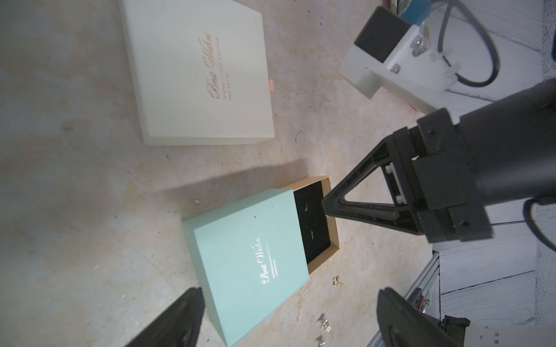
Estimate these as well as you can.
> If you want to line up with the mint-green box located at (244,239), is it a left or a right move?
Left, as far as I can tell.
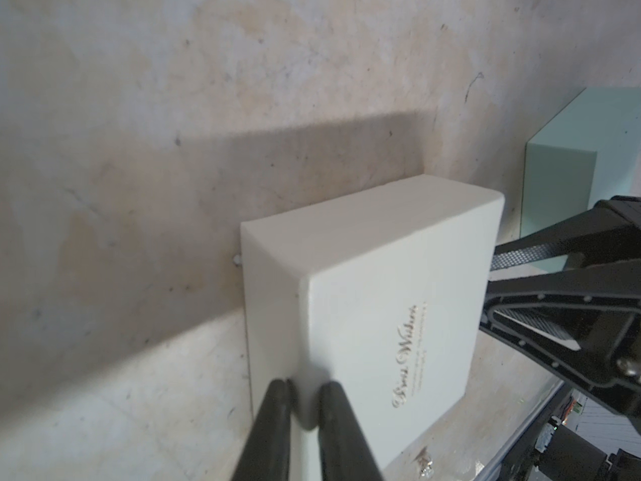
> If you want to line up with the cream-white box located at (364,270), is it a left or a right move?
Right, as far as I can tell.
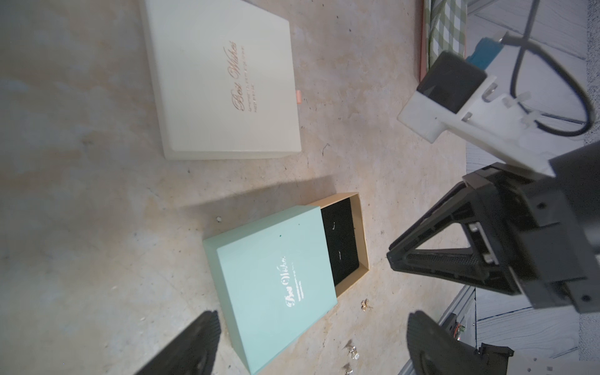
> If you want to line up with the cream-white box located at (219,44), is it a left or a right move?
Left, as far as I can tell.
